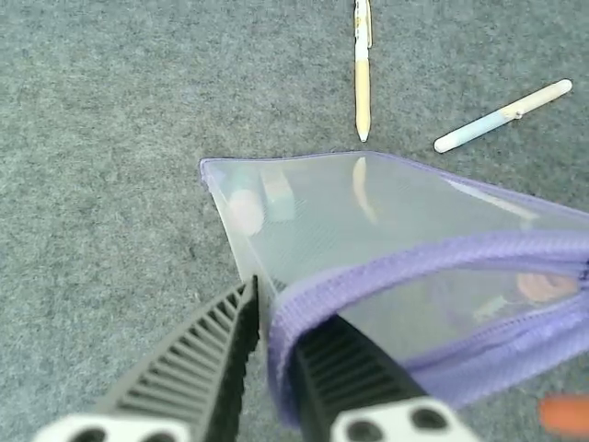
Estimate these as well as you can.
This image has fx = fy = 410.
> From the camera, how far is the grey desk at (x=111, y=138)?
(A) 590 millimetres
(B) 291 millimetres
B
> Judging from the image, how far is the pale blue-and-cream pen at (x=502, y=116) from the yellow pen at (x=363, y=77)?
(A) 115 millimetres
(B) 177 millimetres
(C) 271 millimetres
A
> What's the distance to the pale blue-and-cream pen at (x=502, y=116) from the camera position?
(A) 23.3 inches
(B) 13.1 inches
B
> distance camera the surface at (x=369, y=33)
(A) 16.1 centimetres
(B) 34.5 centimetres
B
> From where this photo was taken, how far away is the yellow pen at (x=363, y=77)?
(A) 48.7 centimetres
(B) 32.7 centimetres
B
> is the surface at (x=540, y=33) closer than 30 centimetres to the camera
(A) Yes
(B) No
B
